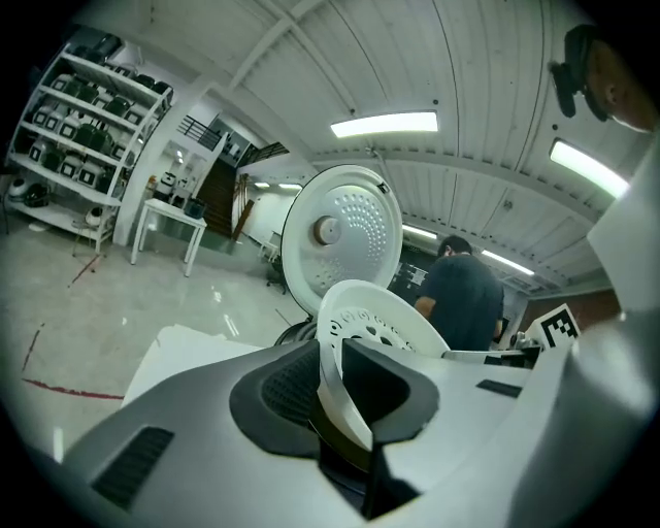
<question>Depth estimate for pixel x=441, y=137, please. Use metres. Answer in a sentence.</question>
<answer>I'd say 1.27 meters.</answer>
<question>Next: pixel x=389, y=145 or pixel x=241, y=283, which is closer to the camera? Answer in a sentence.</question>
<answer>Pretty sure it's pixel x=389, y=145.</answer>
<question>What is the distance between pixel x=415, y=198 and pixel x=255, y=333, measured point to point (metres)? Tell me briefly.</question>
<answer>Somewhere around 3.47 meters.</answer>
<question>Who's closer to the camera, pixel x=415, y=198 or pixel x=403, y=170? Answer in a sentence.</question>
<answer>Pixel x=403, y=170 is the nearer one.</answer>
